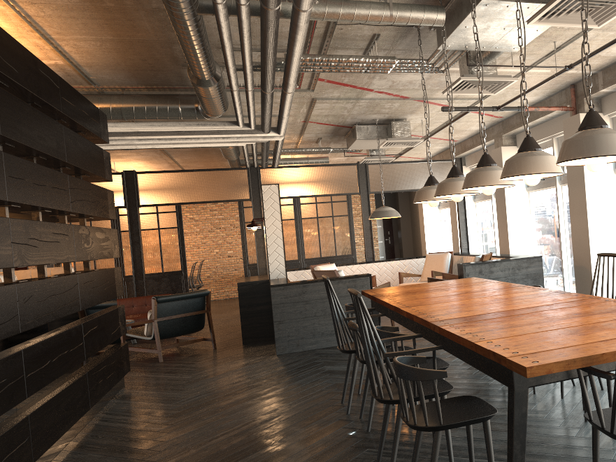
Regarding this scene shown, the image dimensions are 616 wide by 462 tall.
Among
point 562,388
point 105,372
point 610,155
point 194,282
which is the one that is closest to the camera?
point 610,155

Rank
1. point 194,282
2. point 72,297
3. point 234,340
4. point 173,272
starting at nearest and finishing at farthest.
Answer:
point 72,297
point 234,340
point 173,272
point 194,282

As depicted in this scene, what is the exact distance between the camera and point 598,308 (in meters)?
2.93

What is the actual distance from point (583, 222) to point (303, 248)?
6571mm

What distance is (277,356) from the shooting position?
7.15 m

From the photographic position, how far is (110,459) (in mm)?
4307

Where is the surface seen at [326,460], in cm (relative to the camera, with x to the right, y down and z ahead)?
(11, 136, 355)

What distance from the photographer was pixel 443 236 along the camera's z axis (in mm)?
15250

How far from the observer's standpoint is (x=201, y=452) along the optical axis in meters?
4.12

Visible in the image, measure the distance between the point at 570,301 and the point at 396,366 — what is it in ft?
4.60

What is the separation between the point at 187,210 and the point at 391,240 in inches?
245

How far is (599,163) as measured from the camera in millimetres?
2322

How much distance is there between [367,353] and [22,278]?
4.19 m

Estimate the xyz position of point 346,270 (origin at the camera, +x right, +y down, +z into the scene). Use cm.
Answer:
(68, 72, 1075)

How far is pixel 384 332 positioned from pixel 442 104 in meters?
5.51

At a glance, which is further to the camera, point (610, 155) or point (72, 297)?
point (72, 297)

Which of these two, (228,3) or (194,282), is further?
(194,282)

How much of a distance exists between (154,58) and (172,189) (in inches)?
214

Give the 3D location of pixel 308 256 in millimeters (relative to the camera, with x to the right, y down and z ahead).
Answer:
(38, 520, 12520)

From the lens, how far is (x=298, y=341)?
7.23 metres

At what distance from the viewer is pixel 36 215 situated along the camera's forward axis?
16.3 feet

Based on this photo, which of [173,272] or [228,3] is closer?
[228,3]

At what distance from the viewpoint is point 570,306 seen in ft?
10.3
